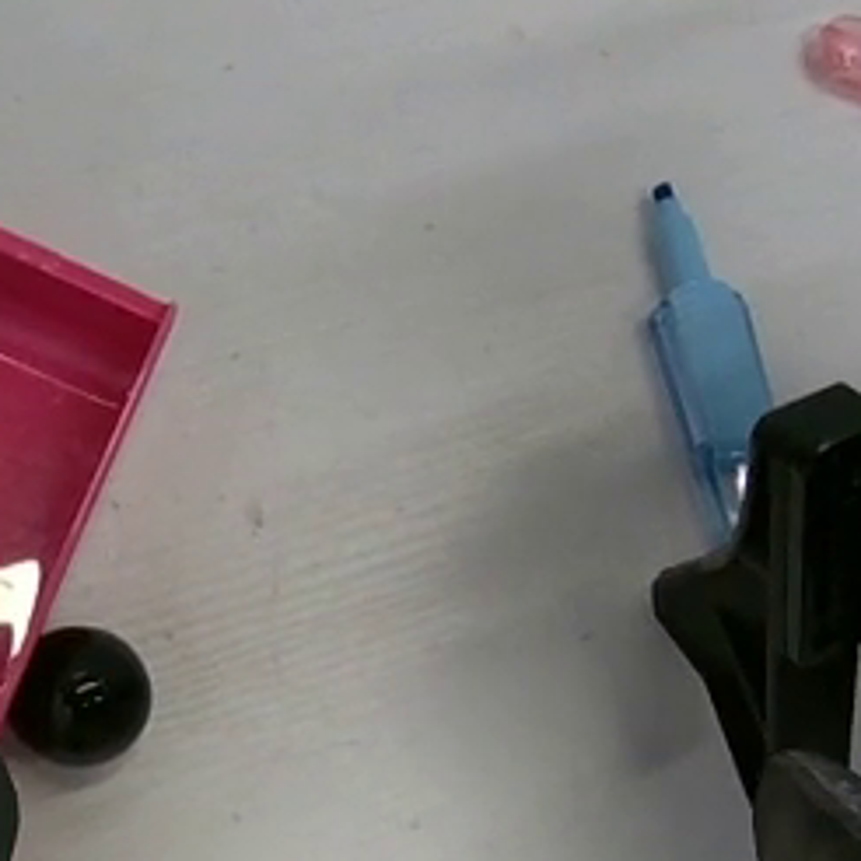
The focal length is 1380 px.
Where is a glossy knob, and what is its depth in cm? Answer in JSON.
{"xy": [82, 708], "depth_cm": 28.6}
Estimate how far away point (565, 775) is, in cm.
34.6
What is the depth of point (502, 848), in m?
0.34
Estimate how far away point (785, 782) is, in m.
0.14
